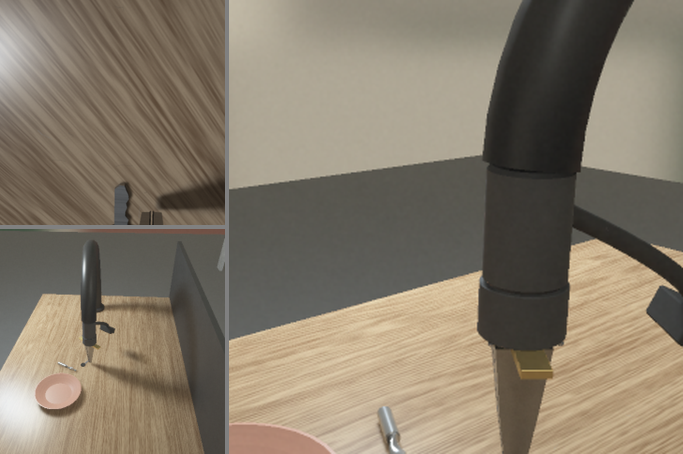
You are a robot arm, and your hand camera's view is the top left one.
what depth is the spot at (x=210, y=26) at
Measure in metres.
0.103 m.
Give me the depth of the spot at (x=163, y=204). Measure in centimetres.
14.8 cm.
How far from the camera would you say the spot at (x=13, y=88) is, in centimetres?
13.2 cm.
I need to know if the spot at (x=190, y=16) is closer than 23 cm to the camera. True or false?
True.
